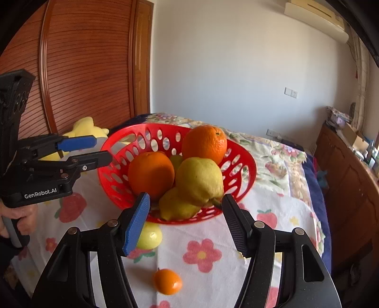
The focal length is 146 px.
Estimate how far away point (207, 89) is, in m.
1.742
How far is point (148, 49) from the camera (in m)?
1.628
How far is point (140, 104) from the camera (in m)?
1.989
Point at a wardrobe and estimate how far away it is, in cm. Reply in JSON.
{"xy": [87, 68], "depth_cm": 61.2}
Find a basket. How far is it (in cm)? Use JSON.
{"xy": [239, 153], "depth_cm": 24.8}
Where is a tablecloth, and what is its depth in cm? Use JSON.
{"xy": [286, 213], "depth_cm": 23.5}
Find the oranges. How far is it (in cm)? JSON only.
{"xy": [151, 174], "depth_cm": 20.9}
